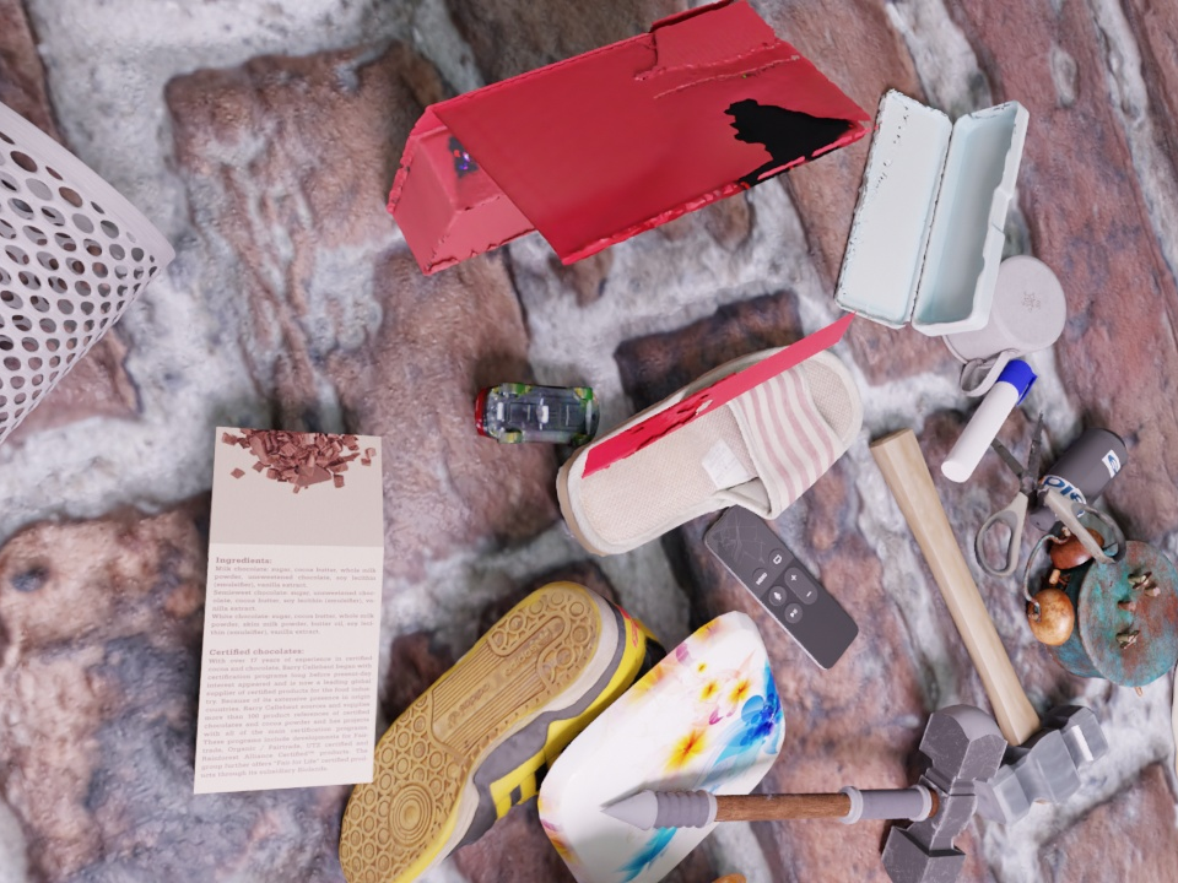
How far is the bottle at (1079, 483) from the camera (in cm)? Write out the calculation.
Opposite edges: (1116, 434), (1034, 526)
Real size across the view ≈ 10.6 cm
Size in pixels = √((1116 − 1034)² + (526 − 434)²) = 123 px
Focal length ≈ 1130 px
Depth = focal length × real size / size in pixels = 1130 × 10.6 / 123 = 97.4 cm
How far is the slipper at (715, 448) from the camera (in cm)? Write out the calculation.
Opposite edges: (576, 541), (852, 377)
Real size across the view ≈ 23.2 cm
Size in pixels = √((852 − 576)² + (541 − 377)²) = 321 px
Depth = focal length × real size / size in pixels = 1130 × 23.2 / 321 = 81.7 cm
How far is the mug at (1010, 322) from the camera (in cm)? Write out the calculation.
Opposite edges: (1052, 271), (961, 388)
Real size across the view ≈ 12.3 cm
Size in pixels = √((1052 − 961)² + (388 − 271)²) = 148 px
Depth = focal length × real size / size in pixels = 1130 × 12.3 / 148 = 93.9 cm
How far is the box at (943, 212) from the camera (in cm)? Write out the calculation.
Opposite edges: (976, 111), (929, 335)
Real size across the view ≈ 18.5 cm
Size in pixels = √((976 − 929)² + (335 − 111)²) = 229 px
Depth = focal length × real size / size in pixels = 1130 × 18.5 / 229 = 91.3 cm
